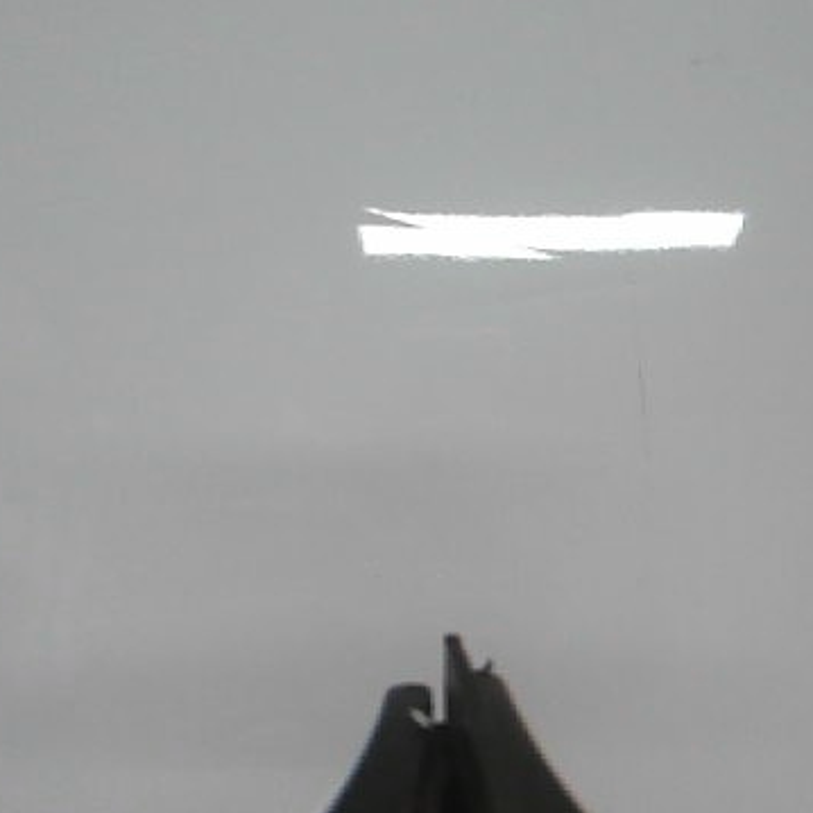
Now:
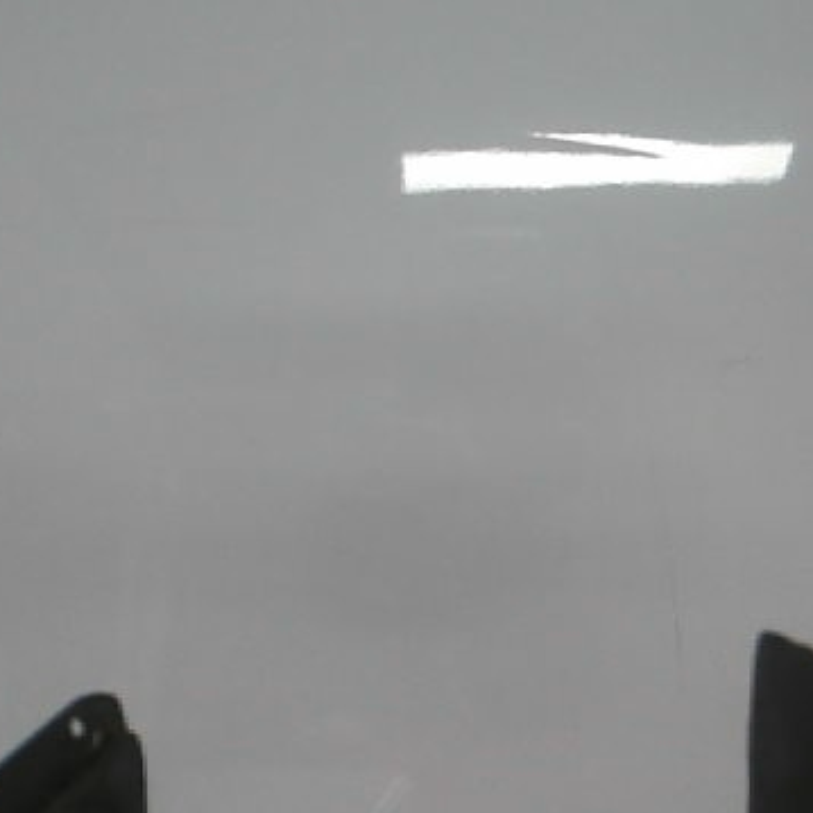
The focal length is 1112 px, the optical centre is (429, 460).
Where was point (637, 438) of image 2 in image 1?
[590, 149]
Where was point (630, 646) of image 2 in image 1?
[583, 400]
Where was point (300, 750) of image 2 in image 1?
[201, 532]
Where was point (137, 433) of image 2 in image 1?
[13, 144]
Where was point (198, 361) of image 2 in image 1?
[86, 57]
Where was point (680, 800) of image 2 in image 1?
[642, 587]
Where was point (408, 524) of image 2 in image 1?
[329, 254]
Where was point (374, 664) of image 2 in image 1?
[289, 425]
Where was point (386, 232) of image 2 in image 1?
out of view
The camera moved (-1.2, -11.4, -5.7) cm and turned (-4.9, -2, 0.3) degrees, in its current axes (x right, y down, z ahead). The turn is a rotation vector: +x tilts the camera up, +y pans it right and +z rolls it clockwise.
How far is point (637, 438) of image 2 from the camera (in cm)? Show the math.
Match in image 1: (590, 149)
Lens distortion: small
With the camera's turn undone = (590, 149) rotated by (4.9, 2, -0.3) degrees = (633, 41)
Parallax in y = 41 − 438 = -397 px
Pixels from centre = 41 − 460 = -419 px
Depth = (focal length × move down − pixels from centre × move ahead) ÷ parallax = (1112 × (-11.4) − (-419) × (-5.7)) ÷ (-397) = (-12676.8 − 2388.3) ÷ (-397) = -15065.1 ÷ (-397) = 37.9 cm
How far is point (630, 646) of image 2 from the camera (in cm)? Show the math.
Match in image 1: (583, 400)
Lens distortion: small
With the camera's turn undone = (583, 400) rotated by (4.9, 2, -0.3) degrees = (624, 302)
Parallax in y = 302 − 646 = -344 px
Pixels from centre = 302 − 460 = -158 px
Depth = (focal length × move down − pixels from centre × move ahead) ÷ parallax = (1112 × (-11.4) − (-158) × (-5.7)) ÷ (-344) = (-12676.8 − 900.6) ÷ (-344) = -13577.4 ÷ (-344) = 39.5 cm
